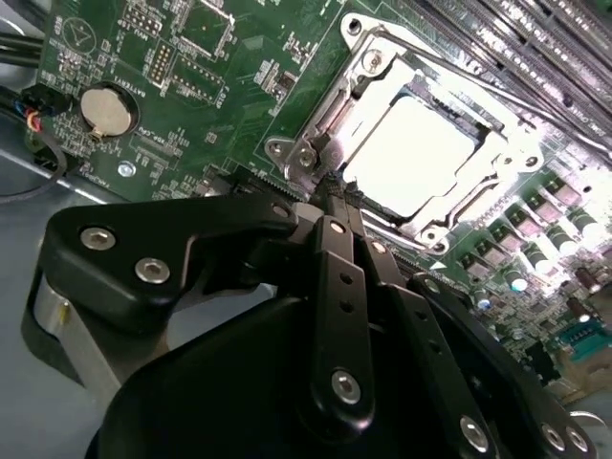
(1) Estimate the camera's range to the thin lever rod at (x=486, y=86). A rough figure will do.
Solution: 14 centimetres
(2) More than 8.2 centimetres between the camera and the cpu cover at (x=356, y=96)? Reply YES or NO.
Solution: YES
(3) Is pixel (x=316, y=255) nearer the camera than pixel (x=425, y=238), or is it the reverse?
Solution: pixel (x=316, y=255)
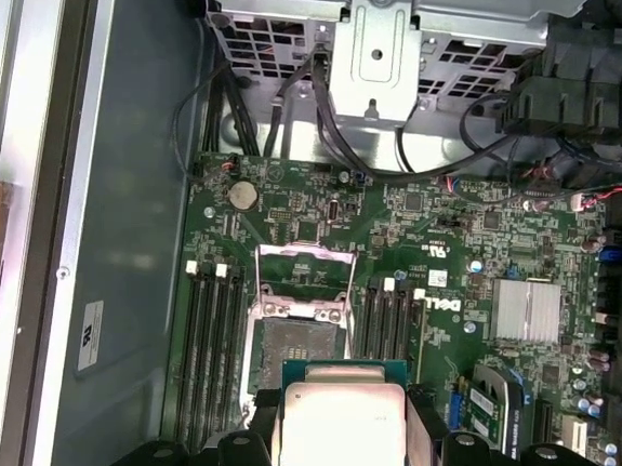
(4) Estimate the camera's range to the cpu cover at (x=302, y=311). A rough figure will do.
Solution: 30 centimetres
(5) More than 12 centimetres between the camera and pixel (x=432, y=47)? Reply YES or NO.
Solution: YES
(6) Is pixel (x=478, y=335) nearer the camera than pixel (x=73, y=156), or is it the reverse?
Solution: pixel (x=73, y=156)
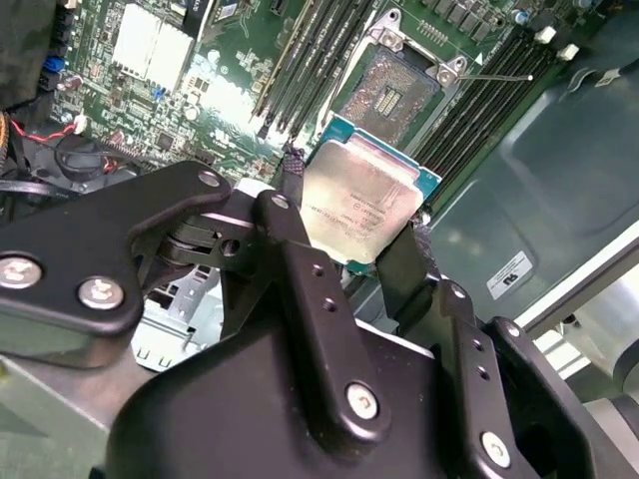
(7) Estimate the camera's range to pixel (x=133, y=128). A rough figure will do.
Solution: 31 centimetres
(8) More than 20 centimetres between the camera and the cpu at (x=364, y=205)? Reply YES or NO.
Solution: NO
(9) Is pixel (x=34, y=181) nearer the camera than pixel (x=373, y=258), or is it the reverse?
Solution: pixel (x=373, y=258)
